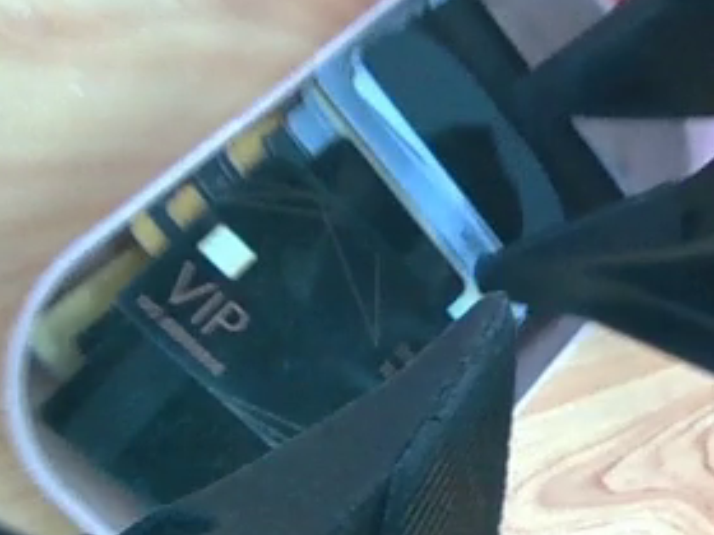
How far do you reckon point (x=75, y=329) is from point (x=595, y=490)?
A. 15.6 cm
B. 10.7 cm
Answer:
A
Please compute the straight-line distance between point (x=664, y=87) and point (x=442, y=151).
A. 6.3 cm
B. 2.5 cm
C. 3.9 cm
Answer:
A
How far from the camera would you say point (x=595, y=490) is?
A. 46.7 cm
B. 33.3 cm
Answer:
B
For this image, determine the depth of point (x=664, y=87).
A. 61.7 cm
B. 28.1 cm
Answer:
B
